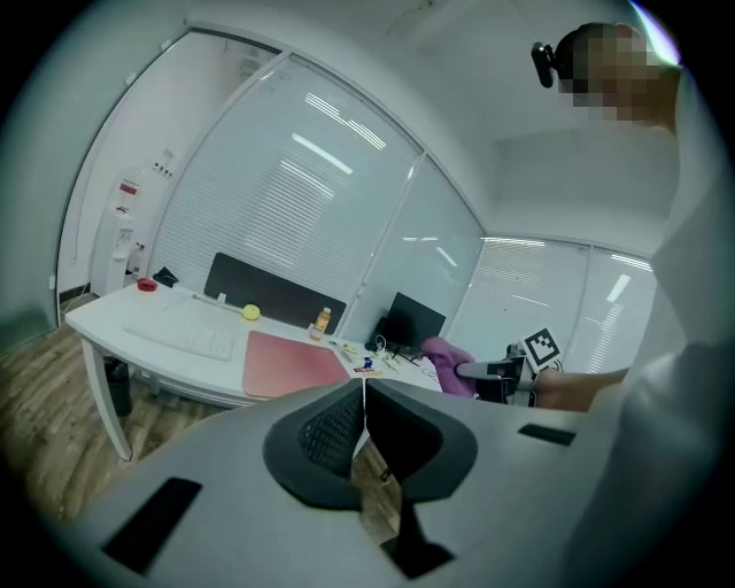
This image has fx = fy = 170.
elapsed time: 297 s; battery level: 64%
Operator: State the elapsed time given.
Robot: 297 s
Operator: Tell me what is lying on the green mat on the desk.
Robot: The mat on the desk is pink or red, not green, and nothing is lying on it.
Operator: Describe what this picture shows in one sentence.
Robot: A fisheye view over a gripper's dark jaws shows an office with a white desk holding a pink mat, a keyboard, a bottle and a monitor, while a person at the right holds another gripper with a purple cloth.
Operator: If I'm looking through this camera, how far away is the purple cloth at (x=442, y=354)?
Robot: 32.1 centimeters
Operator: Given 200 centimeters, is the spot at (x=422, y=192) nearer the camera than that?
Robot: yes
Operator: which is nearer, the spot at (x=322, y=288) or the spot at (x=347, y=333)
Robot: the spot at (x=322, y=288)
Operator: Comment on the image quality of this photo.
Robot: It has strong fisheye distortion with dark corners, and the person's face is pixelated.
